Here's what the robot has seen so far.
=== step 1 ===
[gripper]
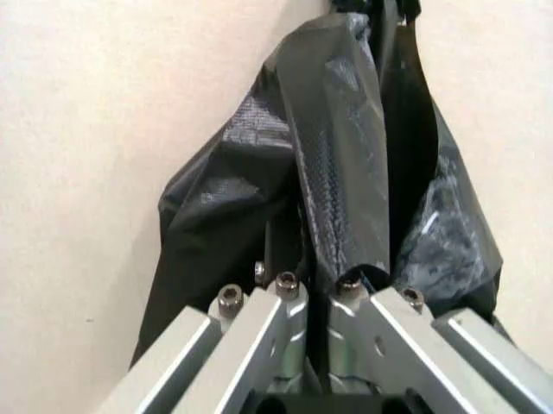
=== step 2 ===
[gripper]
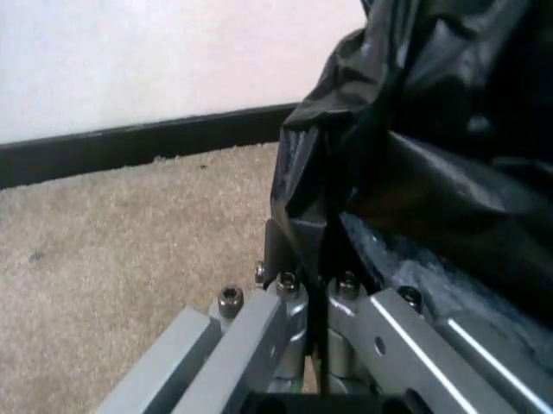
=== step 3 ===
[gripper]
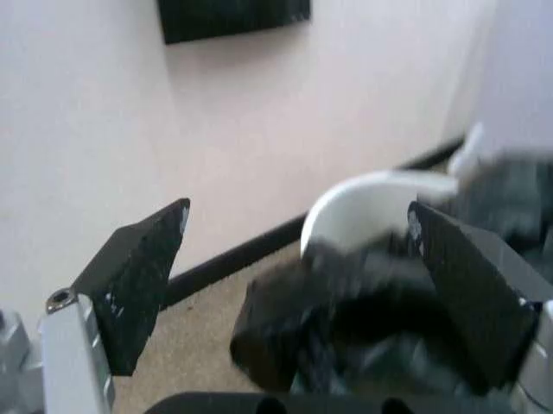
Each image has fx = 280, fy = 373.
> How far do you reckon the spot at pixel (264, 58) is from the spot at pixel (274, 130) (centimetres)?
11.9 cm
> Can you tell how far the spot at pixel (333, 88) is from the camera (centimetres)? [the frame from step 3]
67.2 cm
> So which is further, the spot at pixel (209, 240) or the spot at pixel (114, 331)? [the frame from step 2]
The spot at pixel (209, 240)
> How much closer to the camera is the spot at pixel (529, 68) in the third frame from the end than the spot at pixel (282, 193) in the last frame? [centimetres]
45.9 cm
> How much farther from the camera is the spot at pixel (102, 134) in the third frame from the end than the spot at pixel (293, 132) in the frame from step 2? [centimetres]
12.1 cm
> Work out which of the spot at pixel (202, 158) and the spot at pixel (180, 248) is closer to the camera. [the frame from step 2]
The spot at pixel (180, 248)
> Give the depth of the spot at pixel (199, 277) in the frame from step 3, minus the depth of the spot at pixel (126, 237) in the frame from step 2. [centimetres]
28.8 cm
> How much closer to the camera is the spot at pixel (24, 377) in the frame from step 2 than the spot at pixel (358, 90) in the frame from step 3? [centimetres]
44.8 cm
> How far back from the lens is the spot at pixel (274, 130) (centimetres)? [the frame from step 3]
63.5 cm
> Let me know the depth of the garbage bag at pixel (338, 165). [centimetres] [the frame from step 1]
10.6 cm
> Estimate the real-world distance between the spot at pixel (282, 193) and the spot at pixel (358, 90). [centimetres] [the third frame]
27.8 cm
